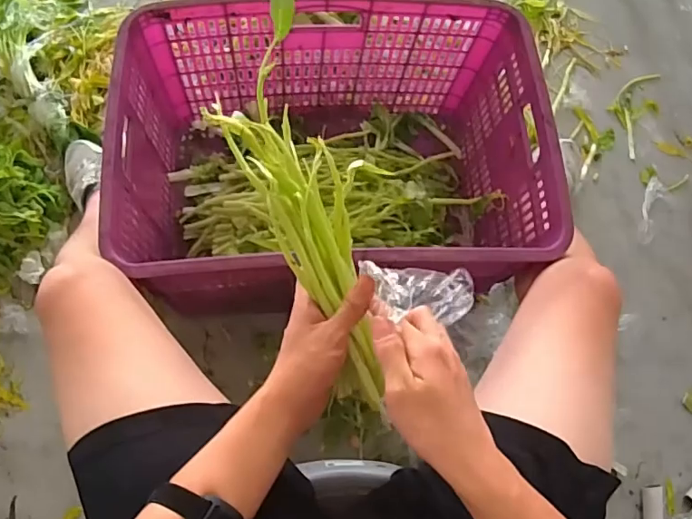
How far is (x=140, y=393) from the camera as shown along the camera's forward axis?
1.532 feet

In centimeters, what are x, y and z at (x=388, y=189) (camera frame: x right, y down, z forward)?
(6.7, -11.2, 89.0)

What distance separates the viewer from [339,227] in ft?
1.682

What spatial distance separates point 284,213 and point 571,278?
13.59 inches

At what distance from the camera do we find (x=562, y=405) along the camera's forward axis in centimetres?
49.8

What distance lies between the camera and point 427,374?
40.1 centimetres

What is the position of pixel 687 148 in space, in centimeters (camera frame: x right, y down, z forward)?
(87.8, -32.0, 124.0)

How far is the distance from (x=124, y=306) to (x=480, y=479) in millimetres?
377

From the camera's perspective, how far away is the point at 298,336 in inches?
18.40

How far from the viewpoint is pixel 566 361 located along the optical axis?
53.2cm

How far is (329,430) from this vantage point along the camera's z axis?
0.940m

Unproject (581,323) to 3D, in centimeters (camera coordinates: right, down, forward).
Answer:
(25.3, 6.3, 56.1)

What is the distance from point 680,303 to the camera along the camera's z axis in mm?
1100

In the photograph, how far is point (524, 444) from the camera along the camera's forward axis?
0.483m
